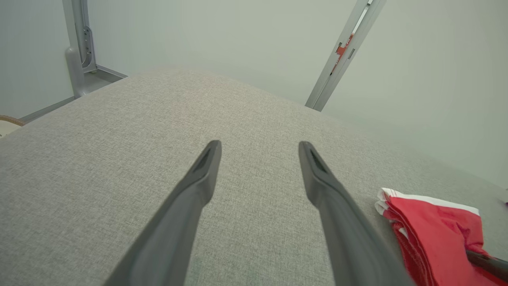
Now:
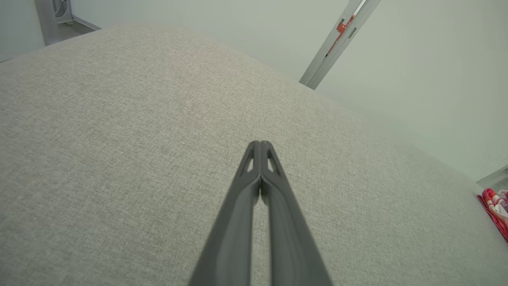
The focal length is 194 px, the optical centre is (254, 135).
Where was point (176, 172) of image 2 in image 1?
hidden
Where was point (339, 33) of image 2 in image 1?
[339, 55]
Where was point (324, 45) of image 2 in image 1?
[325, 68]
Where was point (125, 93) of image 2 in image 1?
[148, 134]
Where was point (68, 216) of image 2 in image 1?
[104, 247]
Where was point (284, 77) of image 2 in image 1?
[289, 103]
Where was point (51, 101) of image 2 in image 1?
[87, 146]
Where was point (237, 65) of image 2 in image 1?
[244, 97]
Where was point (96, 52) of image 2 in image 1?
[121, 100]
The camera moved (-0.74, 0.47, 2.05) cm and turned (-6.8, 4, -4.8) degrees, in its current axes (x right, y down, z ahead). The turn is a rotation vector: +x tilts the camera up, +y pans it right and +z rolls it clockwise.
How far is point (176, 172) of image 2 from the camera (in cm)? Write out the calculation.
In image 1: hidden, so can't triangulate
Depth by eye: about 17.2 cm
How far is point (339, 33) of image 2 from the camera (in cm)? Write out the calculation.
In image 1: (339, 55)
Lens distortion: small
With the camera's turn undone = (339, 55) rotated by (6.8, -4, 4.8) degrees = (335, 37)
Disparity in x = 335 - 339 = -4 px, too small to triangulate
Depth by eye: about 63.5 cm
